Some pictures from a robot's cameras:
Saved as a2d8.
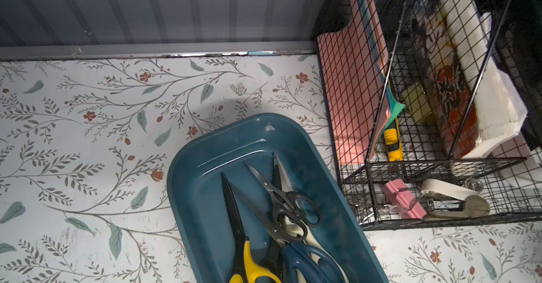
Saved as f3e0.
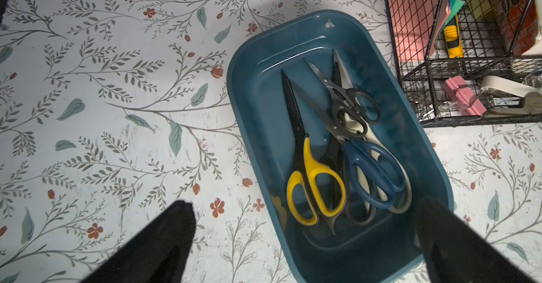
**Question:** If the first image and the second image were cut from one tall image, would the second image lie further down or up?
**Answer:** down

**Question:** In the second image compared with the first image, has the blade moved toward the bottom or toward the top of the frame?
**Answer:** toward the top

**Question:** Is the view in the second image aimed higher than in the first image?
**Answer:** no

